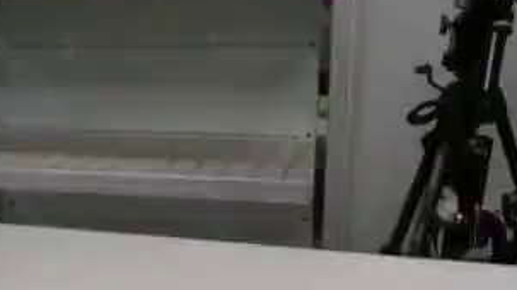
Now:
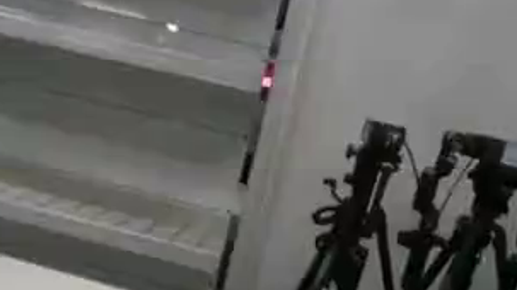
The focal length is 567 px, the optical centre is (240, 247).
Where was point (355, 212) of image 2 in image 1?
[464, 97]
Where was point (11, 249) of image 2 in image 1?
[89, 226]
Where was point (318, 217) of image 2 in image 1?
[414, 117]
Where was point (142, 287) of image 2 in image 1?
[233, 238]
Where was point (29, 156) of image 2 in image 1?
[85, 122]
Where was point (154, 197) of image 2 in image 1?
[225, 136]
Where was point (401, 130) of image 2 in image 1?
out of view
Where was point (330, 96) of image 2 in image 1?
out of view
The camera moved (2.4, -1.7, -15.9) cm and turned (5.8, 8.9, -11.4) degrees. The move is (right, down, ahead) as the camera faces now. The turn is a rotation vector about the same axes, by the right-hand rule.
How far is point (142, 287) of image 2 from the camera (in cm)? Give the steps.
In image 1: (233, 238)
Lens distortion: small
With the camera's turn undone = (233, 238) rotated by (-5.8, -8.9, 11.4) degrees = (141, 285)
Disparity in y = 285 - 287 = -2 px, too small to triangulate
Depth ≈ 153.9 cm
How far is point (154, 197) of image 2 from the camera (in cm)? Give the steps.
In image 1: (225, 136)
Lens distortion: small
With the camera's turn undone = (225, 136) rotated by (-5.8, -8.9, 11.4) degrees = (154, 184)
Disparity in y = 184 - 197 = -13 px
Pixels from centre = 184 - 247 = -63 px
Depth = (focal length × move down - pixels from centre × move ahead) / disparity = (567 × (-1.7) - (-63) × (-15.9)) / (-13) = (-963.9 - 1001.7) / (-13) = -1965.6 / (-13) = 151.2 cm
